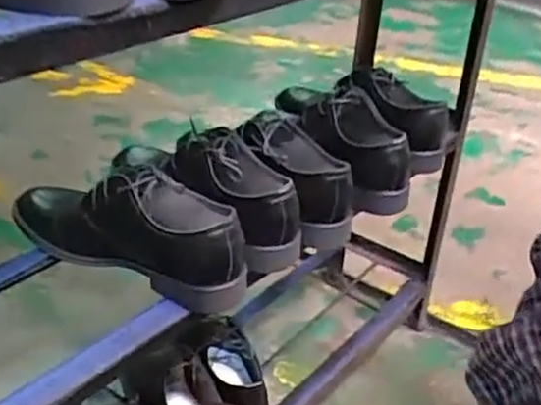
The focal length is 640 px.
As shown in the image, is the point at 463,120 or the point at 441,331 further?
the point at 441,331

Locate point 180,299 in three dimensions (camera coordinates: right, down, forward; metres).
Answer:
(-0.090, 0.097, 0.633)

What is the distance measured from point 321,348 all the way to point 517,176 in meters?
0.900

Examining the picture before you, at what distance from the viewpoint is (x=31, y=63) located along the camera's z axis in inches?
14.88

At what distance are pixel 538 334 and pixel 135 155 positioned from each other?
25.07 inches

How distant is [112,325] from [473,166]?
112.3cm

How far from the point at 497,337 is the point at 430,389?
0.852 m

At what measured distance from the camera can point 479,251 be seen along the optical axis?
1.513 meters

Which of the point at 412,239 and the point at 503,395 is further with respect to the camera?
the point at 412,239

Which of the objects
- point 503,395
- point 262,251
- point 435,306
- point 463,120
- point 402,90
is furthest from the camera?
point 435,306

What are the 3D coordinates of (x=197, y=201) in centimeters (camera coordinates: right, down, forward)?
(-7.4, -0.1, 65.4)

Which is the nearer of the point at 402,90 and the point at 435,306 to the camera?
the point at 402,90

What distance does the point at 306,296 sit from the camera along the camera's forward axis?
1305 mm

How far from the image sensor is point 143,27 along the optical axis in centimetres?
44.5

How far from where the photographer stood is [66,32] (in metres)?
0.397

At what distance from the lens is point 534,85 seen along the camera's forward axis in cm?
259.6

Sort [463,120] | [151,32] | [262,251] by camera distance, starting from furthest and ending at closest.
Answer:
[463,120] → [262,251] → [151,32]

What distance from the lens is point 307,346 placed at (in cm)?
126.6

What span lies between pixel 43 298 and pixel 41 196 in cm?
60.2

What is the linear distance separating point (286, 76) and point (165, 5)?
8.224 feet

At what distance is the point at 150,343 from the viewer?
1.952ft

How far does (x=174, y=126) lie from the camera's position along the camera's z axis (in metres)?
2.302

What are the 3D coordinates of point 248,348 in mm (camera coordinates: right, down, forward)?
(-30, 204, 885)
